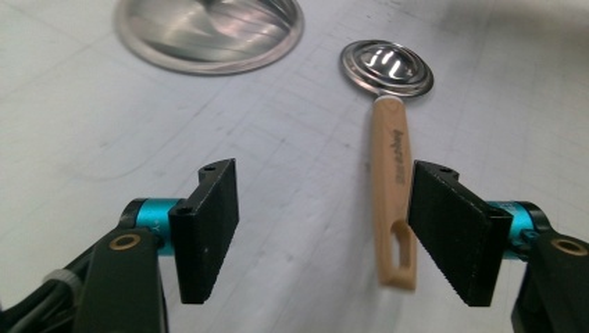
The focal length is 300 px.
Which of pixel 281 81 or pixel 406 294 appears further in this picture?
pixel 281 81

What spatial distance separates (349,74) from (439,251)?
16.8cm

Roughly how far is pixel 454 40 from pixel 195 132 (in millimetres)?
241

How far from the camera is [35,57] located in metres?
0.202

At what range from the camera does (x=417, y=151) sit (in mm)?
196

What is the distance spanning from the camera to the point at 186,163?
172mm

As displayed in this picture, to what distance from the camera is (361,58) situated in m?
0.236

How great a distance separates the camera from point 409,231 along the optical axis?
0.137 metres

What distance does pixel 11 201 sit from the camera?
150 millimetres

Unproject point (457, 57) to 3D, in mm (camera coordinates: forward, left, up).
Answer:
(257, -139, 93)

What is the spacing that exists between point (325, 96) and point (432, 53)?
114mm

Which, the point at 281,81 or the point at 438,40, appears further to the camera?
the point at 438,40

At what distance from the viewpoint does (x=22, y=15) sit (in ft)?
0.730

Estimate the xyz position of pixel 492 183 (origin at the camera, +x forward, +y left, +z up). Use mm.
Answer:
(189, -125, -11)

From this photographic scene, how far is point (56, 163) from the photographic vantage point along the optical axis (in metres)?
0.163

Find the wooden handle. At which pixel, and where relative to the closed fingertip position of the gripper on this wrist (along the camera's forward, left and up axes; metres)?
(392, 201), offset (0.031, -0.037, -0.010)

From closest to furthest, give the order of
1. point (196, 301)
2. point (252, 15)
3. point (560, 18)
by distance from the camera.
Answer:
point (196, 301), point (252, 15), point (560, 18)

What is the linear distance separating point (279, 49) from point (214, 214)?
0.591 feet
